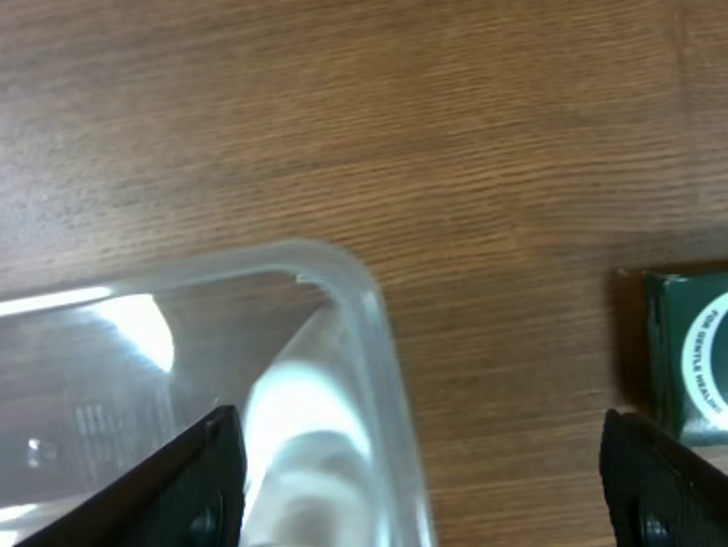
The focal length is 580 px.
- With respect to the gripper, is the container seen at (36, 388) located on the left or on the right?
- With the gripper as reference, the container seen at (36, 388) sits to the left.
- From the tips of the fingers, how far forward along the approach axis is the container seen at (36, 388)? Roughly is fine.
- The container seen at (36, 388) lies ahead of the gripper tips, along the gripper axis, by 11 centimeters.
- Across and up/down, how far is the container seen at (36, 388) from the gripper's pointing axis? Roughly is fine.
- To center the container seen at (36, 388) on the tool axis, the gripper moves 16 centimeters left and 9 centimeters down.
